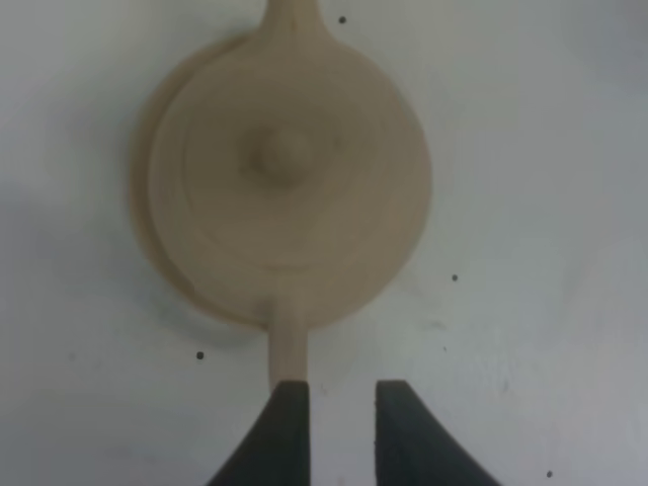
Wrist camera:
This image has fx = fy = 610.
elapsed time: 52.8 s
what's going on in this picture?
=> a wrist camera looks down at a round tan object with a knob in the middle and a narrow piece sticking out on two sides, sitting on a pale speckled surface with two dark gripper fingers at the bottom edge.
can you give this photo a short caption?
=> round tan object with a center knob below a gripper
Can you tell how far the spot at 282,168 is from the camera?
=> About 21.0cm
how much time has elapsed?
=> 52.8 s
